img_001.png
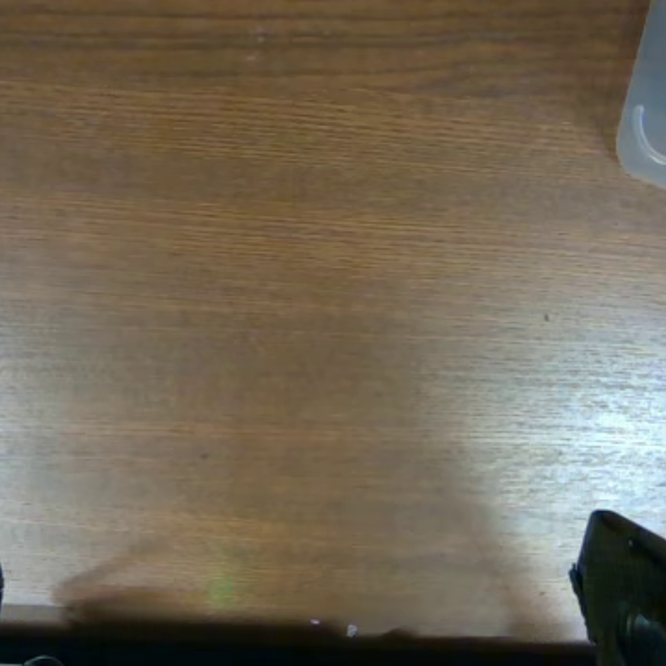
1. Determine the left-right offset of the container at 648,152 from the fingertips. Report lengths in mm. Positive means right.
+144
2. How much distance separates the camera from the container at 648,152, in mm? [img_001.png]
242
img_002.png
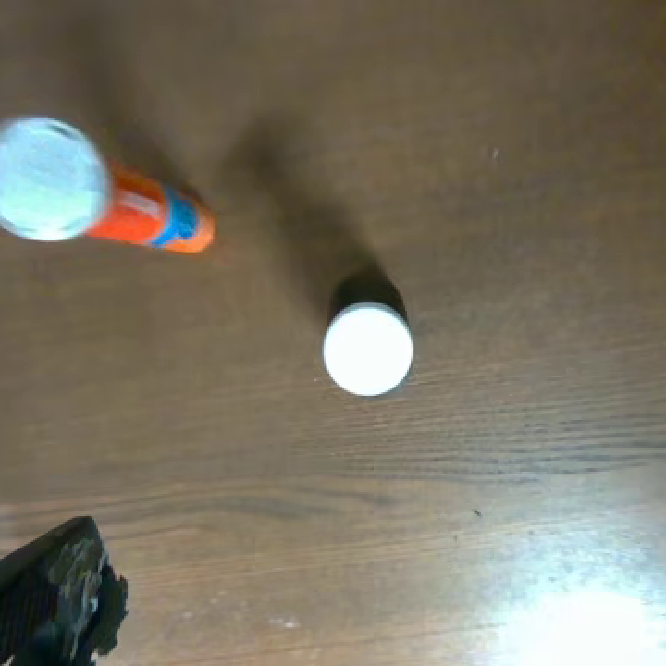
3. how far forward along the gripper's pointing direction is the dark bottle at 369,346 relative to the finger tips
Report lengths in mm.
108
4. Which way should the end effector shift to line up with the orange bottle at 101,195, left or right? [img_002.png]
left
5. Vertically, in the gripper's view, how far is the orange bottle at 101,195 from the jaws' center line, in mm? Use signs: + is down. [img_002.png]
-34
